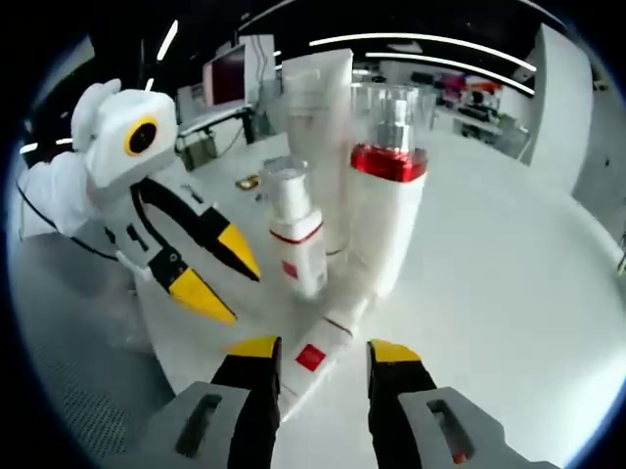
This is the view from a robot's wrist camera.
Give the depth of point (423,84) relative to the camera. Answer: 2.971 metres
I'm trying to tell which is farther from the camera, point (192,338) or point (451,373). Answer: point (192,338)
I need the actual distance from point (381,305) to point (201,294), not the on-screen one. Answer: 0.145 metres
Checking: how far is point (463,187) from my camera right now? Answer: 0.336 metres
